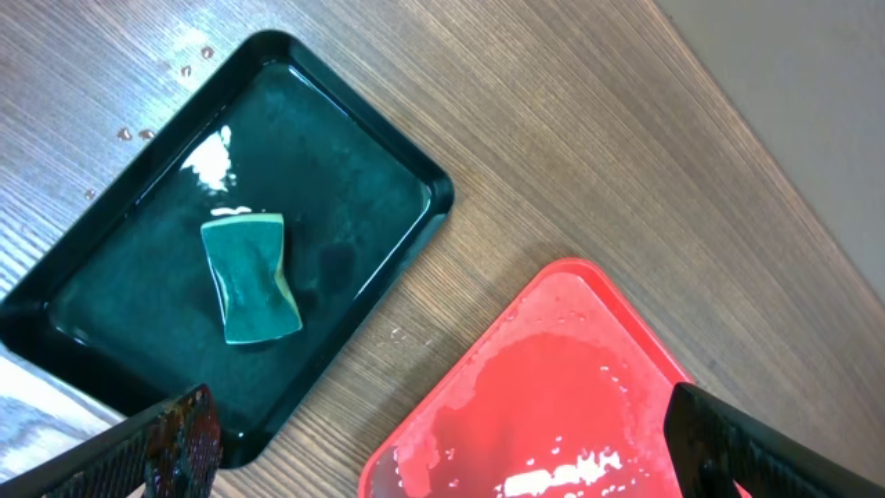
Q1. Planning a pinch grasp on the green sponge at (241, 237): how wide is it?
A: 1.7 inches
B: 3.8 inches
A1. A

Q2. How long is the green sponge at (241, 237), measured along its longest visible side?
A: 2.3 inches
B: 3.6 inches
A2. B

